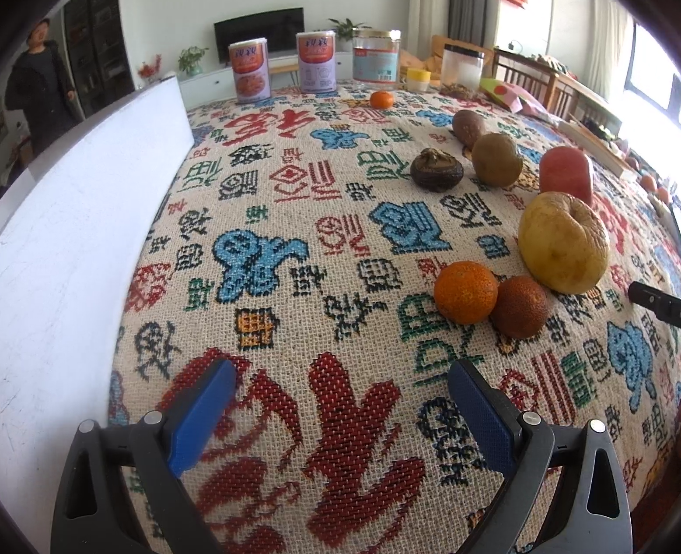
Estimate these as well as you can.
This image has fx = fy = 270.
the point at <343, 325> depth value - 12.7 centimeters
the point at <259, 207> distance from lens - 18.3 centimeters
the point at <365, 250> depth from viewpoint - 15.7 centimeters
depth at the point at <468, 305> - 11.0 centimeters
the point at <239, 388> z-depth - 10.7 centimeters
